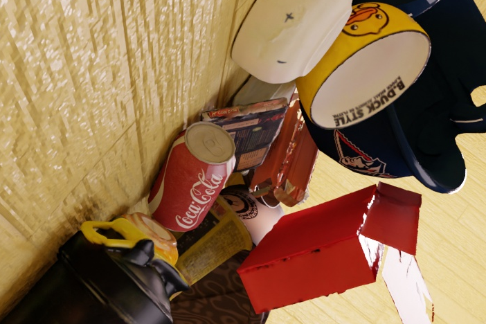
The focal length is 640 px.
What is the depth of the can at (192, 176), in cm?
53.9
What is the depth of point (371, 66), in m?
0.531
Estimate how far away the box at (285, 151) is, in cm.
82.1
